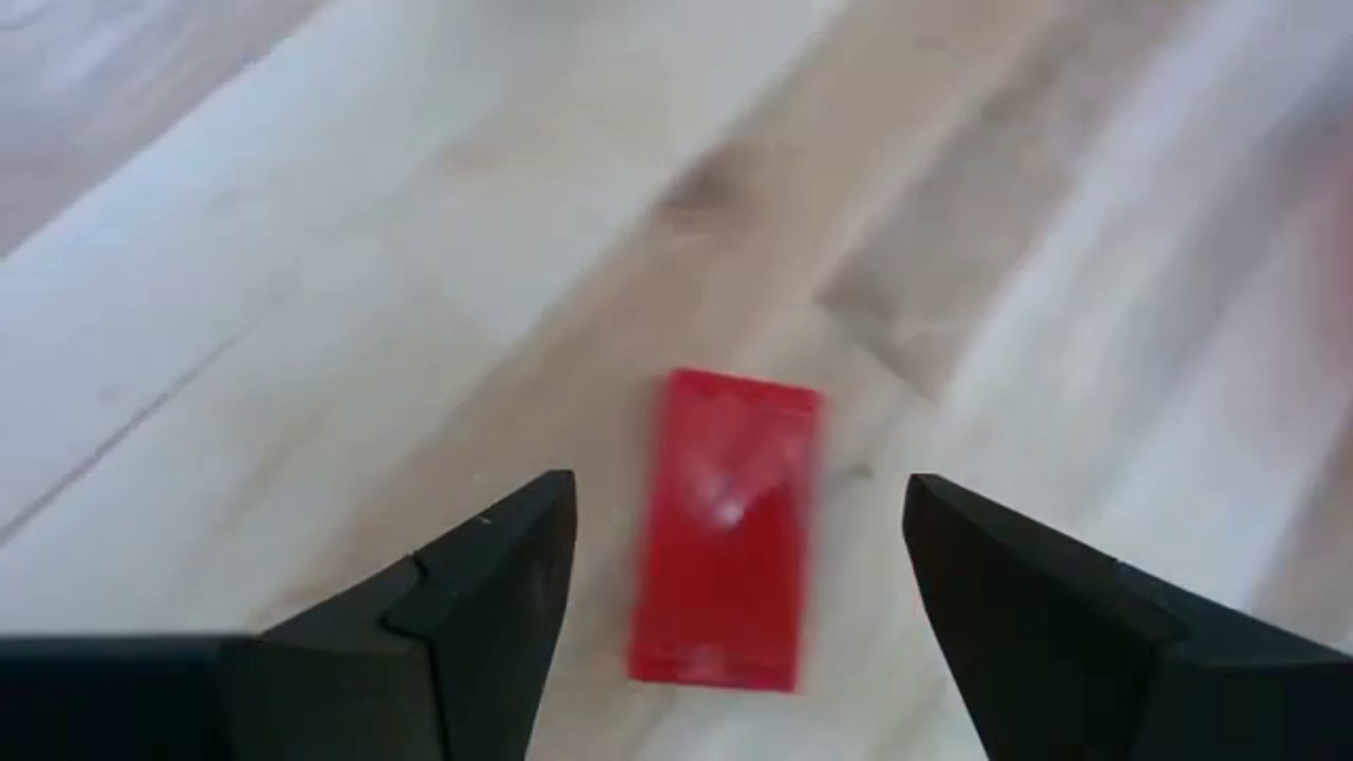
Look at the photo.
What's the overall length of the flat red block at (728, 527) (cm)?
6.6

How far into the scene is the flat red block at (728, 527), counting from the camera (cm)?
14.8

Grasp planning: width of the flat red block at (728, 527) (cm)?
3.6

